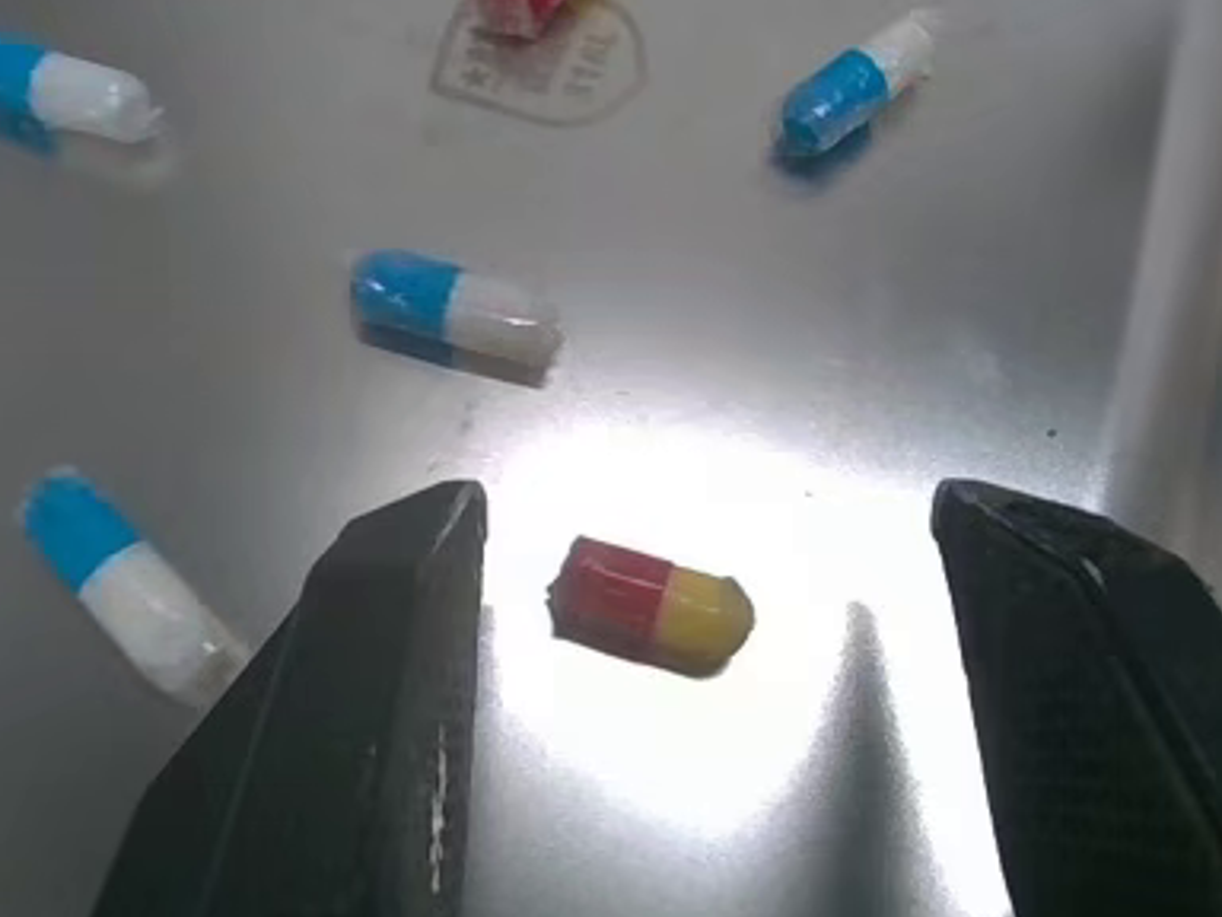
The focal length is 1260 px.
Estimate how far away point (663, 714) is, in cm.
11.3
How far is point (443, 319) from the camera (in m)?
0.12
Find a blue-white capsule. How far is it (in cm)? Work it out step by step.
Pixel: (424, 297)
Edge pixels: (355, 279), (557, 335)
Apparent span = sqrt((557 - 355)^2 + (335 - 279)^2) = 210 px
Physical span ≈ 2.1 cm
Depth = focal length * physical span / apparent span = 1260 * 2.1 / 210 = 12.6 cm
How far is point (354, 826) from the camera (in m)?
0.06
